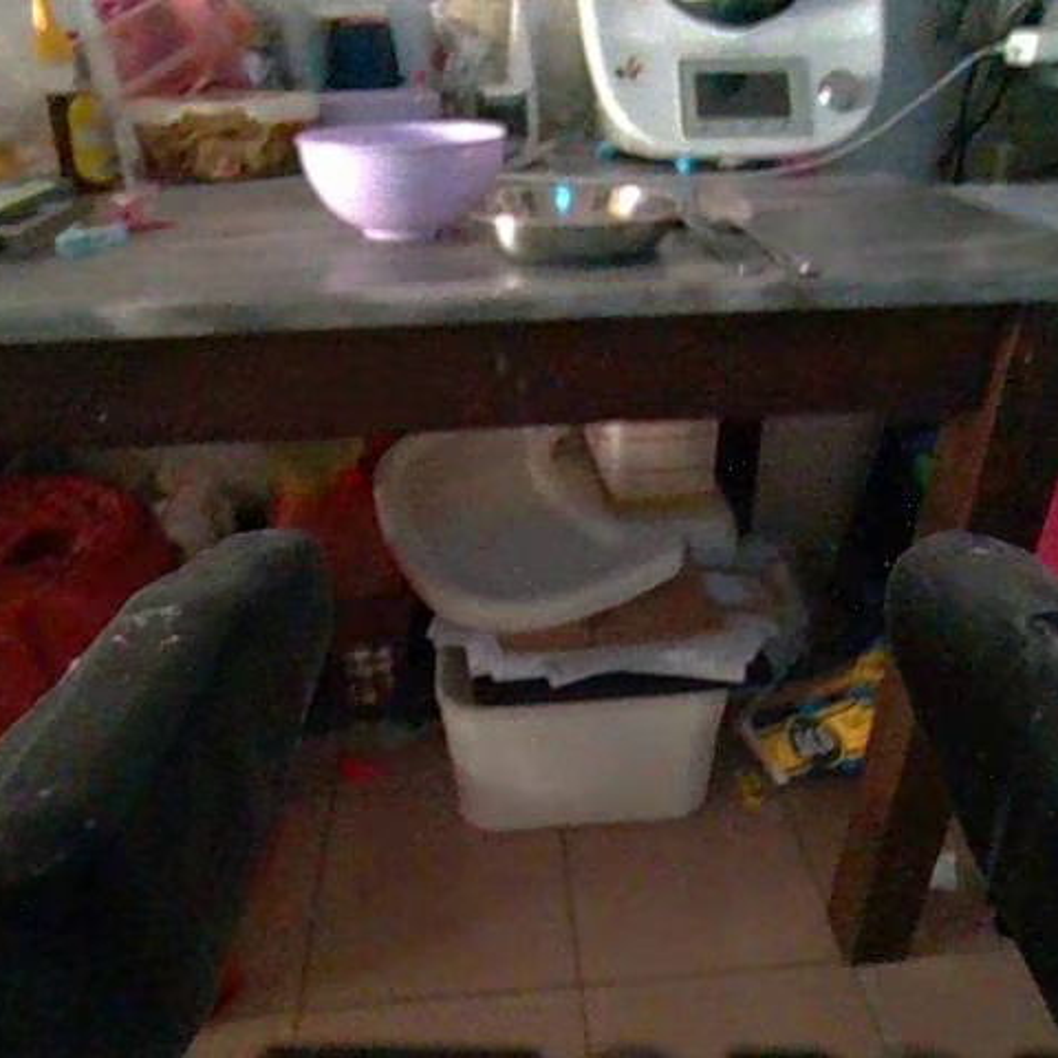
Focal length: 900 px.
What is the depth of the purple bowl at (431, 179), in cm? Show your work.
Actual size ~ 11.3 cm
Opposite edges: (314, 187), (495, 175)
Size in pixels = sqrt((495 - 314)**2 + (187 - 175)**2) = 181 px
Depth = focal length * actual size / size in pixels = 900 * 11.3 / 181 = 56.2 cm
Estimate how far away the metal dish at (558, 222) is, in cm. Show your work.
Actual size ~ 11.4 cm
Opposite edges: (483, 222), (679, 222)
Size in pixels = 679 - 483 = 196 px
Depth = focal length * actual size / size in pixels = 900 * 11.4 / 196 = 52.3 cm
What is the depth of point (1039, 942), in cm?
7.1
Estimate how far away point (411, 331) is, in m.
0.512
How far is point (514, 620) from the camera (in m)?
0.927
